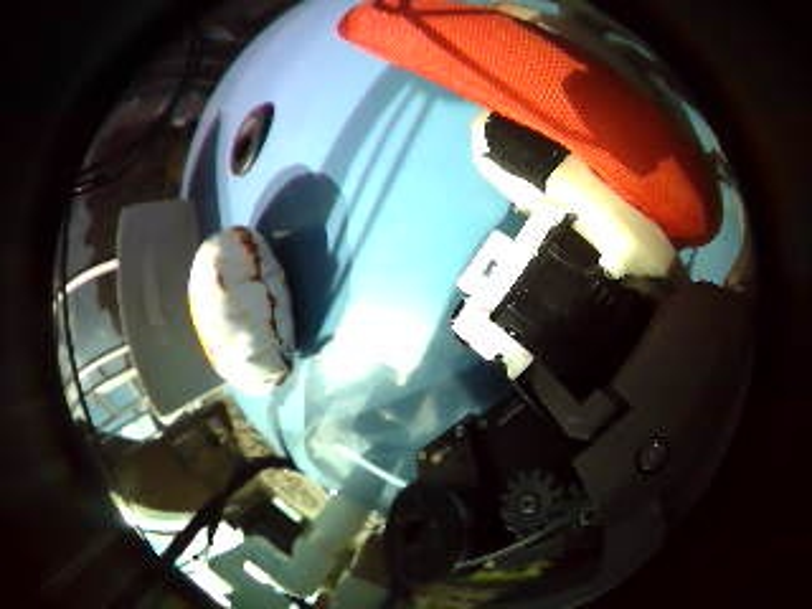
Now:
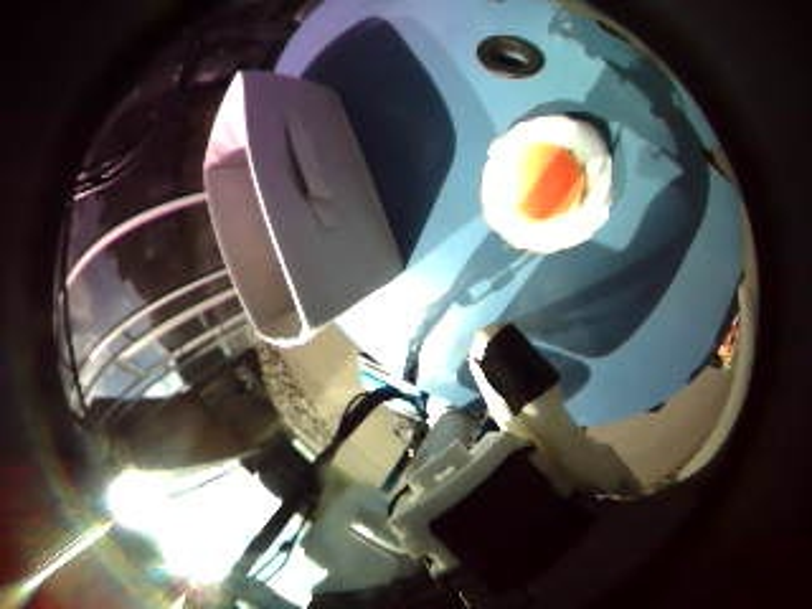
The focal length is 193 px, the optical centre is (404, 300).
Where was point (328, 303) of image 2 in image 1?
[169, 402]
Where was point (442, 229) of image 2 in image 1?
hidden
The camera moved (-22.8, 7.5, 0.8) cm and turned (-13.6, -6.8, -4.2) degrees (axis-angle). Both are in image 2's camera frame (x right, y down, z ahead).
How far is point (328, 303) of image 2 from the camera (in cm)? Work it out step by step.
In image 1: (169, 402)
Lens distortion: too large to triangulate
Depth by eye ≈ 16.7 cm
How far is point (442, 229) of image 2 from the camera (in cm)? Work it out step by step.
In image 1: hidden, so can't triangulate
Depth by eye ≈ 22.0 cm
